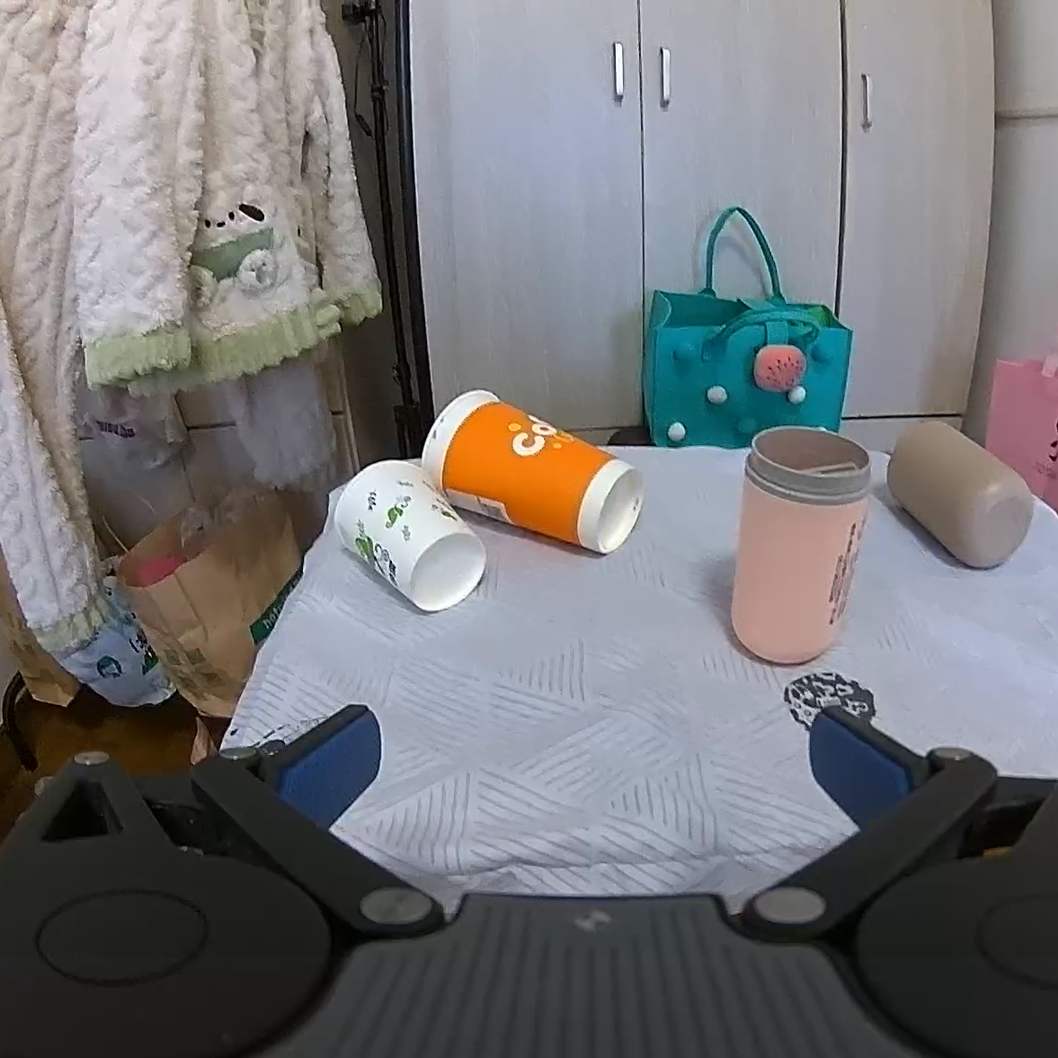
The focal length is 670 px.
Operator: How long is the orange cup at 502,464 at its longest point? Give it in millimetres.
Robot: Roughly 155 millimetres at its longest.
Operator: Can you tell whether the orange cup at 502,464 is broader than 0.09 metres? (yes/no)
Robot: no
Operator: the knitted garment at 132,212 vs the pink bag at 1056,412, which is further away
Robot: The pink bag is the more distant one.
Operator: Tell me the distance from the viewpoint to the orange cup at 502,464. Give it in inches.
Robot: Its depth is about 17.1 inches.
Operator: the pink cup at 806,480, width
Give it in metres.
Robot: It measures about 0.059 metres.
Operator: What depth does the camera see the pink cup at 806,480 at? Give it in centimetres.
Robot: Estimated at 28.6 centimetres.
